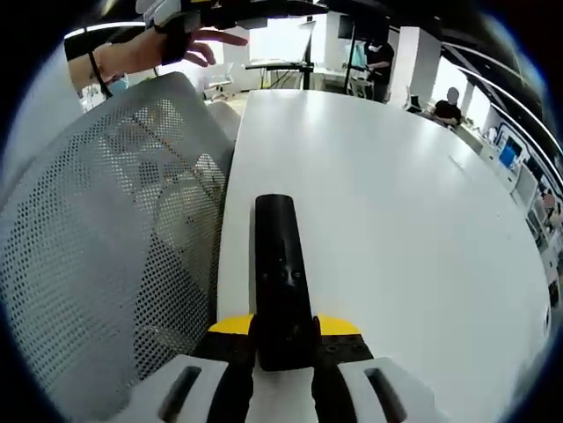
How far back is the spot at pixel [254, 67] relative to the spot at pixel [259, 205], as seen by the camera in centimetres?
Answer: It's 40.3 cm deeper.
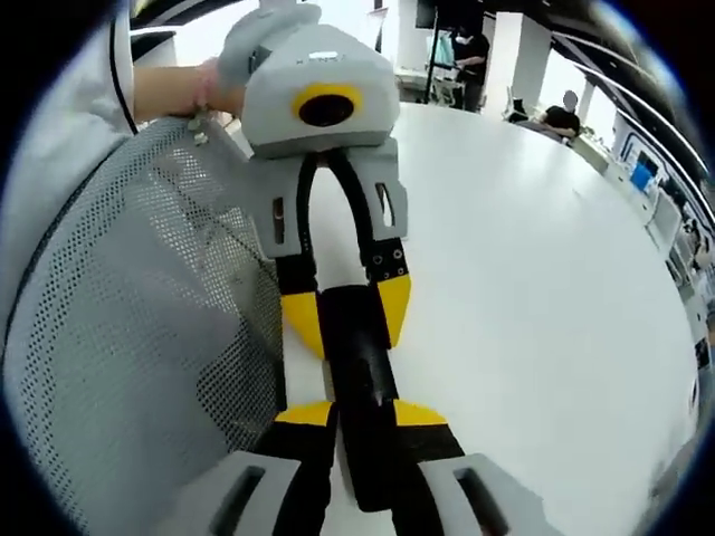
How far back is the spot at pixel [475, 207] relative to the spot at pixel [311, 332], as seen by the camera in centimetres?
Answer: It's 10.8 cm deeper.
